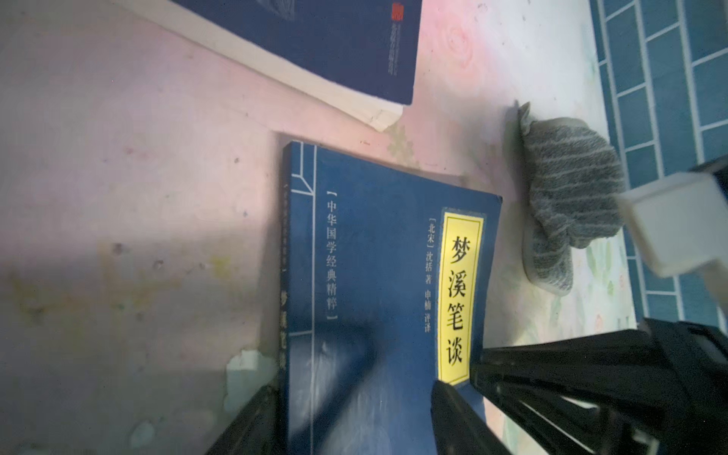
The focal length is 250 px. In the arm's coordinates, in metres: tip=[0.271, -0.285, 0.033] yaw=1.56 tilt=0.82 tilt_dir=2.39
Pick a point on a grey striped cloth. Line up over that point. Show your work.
Grey striped cloth: pixel (567, 198)
Spot straight below the gripper: (348, 382)
Error right in the picture ≈ 0.198 m
Error up in the picture ≈ 0.095 m
Picture right, in the arm's axes = (cos(yaw), sin(yaw)) = (cos(1.56), sin(1.56)) = (0.011, 1.000)
Picture up, in the arm's axes = (-sin(yaw), cos(yaw)) = (-1.000, 0.011)
Move = error right × picture right + error up × picture up = 0.198 × (0.011, 1.000) + 0.095 × (-1.000, 0.011) = (-0.093, 0.199) m
Target = tip + move = (0.271, -0.285) + (-0.093, 0.199) = (0.178, -0.086) m
Distance to move = √((-0.093)² + 0.199²) = 0.220 m
Lined up already (within 0.02 m)? 0.220 ≥ 0.02, so no
